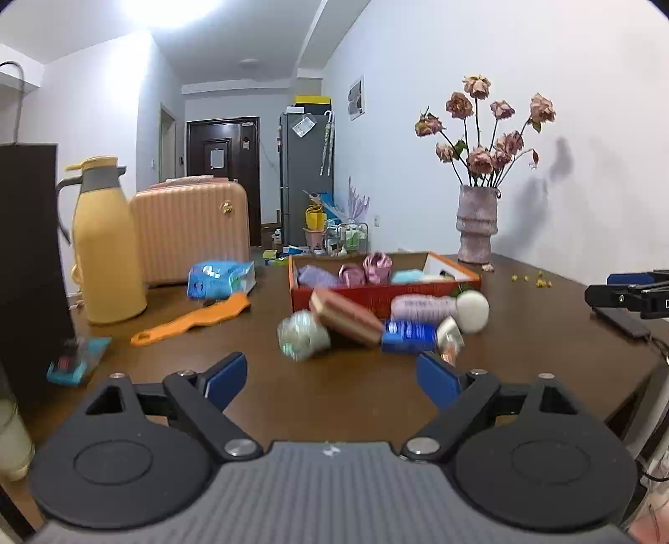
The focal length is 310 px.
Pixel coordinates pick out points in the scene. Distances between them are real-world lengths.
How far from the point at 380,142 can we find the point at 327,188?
133.1 centimetres

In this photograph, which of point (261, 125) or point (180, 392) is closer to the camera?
point (180, 392)

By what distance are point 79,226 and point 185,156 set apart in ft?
15.279

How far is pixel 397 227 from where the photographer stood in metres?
1.947

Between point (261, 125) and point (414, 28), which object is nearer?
point (414, 28)

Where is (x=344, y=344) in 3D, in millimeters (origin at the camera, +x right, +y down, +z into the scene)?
(16, 94, 446)

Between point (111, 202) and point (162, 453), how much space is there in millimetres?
583

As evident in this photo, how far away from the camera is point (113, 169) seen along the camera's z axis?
460 millimetres

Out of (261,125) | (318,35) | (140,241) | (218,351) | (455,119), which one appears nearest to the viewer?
(218,351)

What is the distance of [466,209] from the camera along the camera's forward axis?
87.6 cm

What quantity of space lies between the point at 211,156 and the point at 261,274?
14.588ft

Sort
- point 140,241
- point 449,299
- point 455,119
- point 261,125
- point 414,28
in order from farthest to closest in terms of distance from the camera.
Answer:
point 261,125
point 414,28
point 455,119
point 140,241
point 449,299

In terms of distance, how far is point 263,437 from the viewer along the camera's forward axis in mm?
265

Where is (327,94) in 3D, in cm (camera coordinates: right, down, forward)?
(-6.8, -217.8, 322.9)

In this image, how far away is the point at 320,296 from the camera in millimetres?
408

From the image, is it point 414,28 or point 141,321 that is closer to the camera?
point 141,321

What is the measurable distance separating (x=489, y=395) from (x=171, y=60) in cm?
435.1

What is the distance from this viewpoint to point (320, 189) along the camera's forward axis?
3304 millimetres

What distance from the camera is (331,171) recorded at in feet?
10.735

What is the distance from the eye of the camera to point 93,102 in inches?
76.60

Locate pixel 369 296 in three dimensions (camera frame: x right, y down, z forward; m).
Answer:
(0.056, 0.027, 0.485)

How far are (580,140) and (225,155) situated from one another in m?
4.801

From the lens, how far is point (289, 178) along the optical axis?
319.5 centimetres
